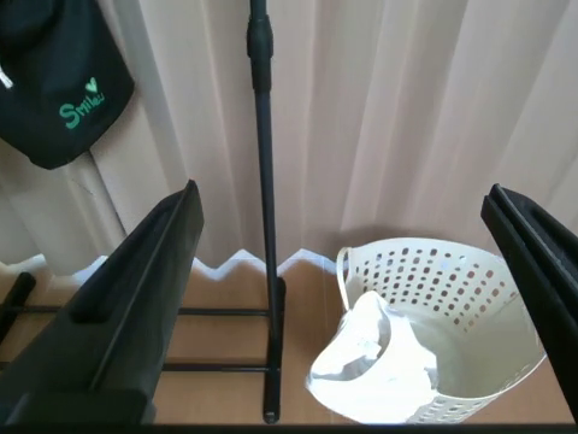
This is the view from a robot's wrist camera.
> Which would the camera see as farther away: the surface at (202, 336) or the surface at (446, 136)? Answer in a sentence.
Of the surface at (202, 336) and the surface at (446, 136), the more remote from the camera is the surface at (202, 336).
> Which would the camera see as farther away: the surface at (208, 322) or the surface at (211, 151)? Answer in a sentence.
Of the surface at (208, 322) and the surface at (211, 151), the more remote from the camera is the surface at (208, 322).
> What's the depth of the surface at (506, 305) in this frame? Give it in mm. Answer in a sentence.
The surface at (506, 305) sits 874 millimeters from the camera.
